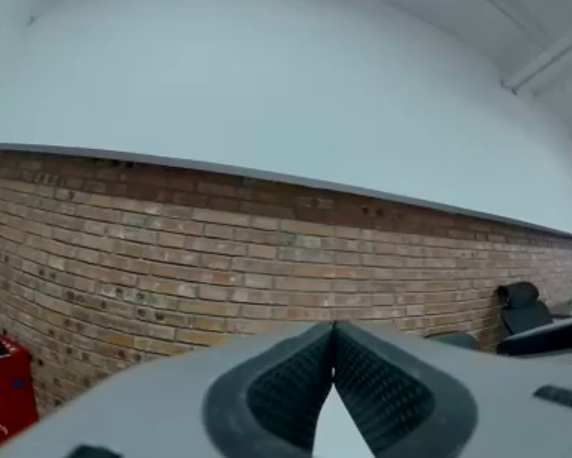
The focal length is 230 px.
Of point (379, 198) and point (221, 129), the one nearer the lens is point (221, 129).
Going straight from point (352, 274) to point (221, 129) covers 784 mm.
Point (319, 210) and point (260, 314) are 483 mm apart.
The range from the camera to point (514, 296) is 861 mm.
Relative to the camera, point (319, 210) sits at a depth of 959 mm.
